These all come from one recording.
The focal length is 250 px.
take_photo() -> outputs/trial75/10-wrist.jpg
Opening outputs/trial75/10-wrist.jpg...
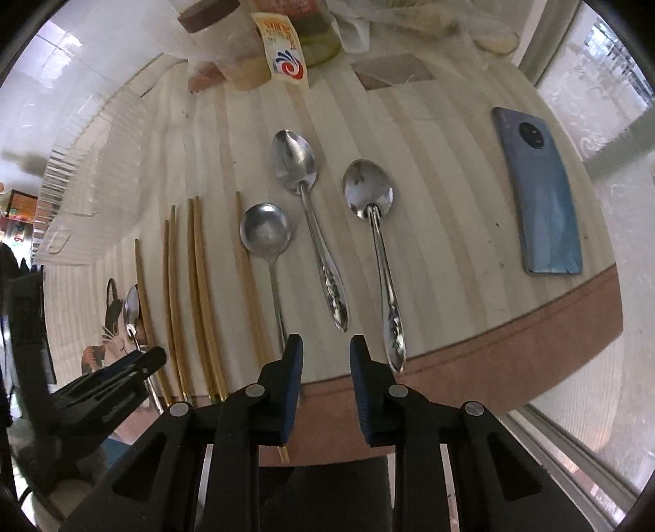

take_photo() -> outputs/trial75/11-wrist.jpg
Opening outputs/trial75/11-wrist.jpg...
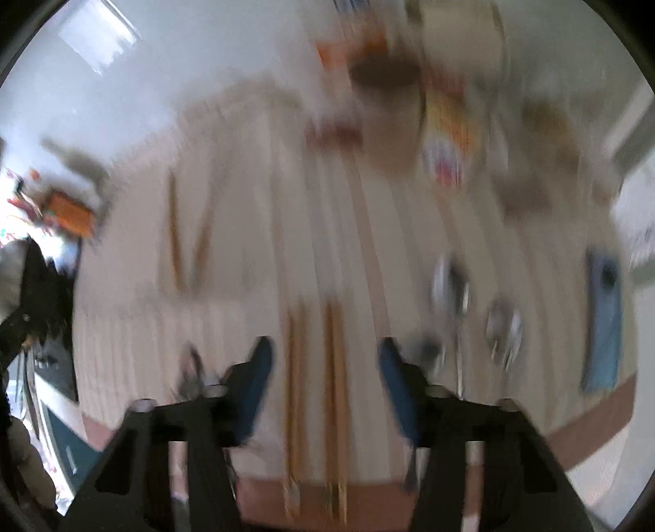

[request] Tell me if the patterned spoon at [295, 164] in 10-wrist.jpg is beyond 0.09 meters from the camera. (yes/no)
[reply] yes
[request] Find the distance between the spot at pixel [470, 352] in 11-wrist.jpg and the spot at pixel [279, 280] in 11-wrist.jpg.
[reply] Close to 0.164 meters.
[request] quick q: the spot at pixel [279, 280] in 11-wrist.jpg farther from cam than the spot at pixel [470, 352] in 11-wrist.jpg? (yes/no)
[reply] yes
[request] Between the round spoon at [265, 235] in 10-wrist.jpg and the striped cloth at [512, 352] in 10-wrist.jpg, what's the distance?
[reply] About 0.216 meters apart.
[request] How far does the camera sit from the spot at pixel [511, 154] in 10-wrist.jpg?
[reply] It's 0.155 meters away.
